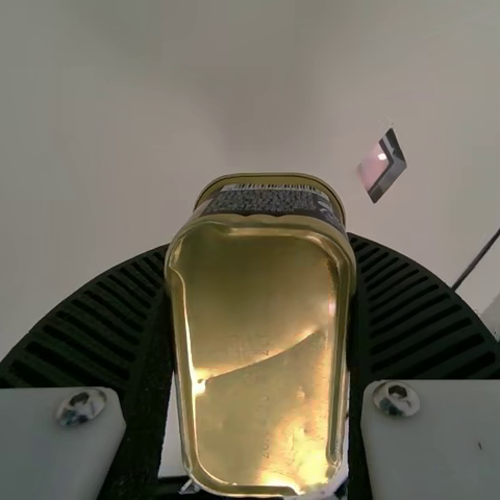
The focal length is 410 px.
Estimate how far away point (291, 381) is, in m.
0.109
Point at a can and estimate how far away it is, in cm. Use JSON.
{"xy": [260, 260], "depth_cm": 10.0}
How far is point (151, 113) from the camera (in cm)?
21.6
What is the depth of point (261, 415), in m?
0.112
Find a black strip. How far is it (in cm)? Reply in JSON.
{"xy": [490, 244], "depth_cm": 70.1}
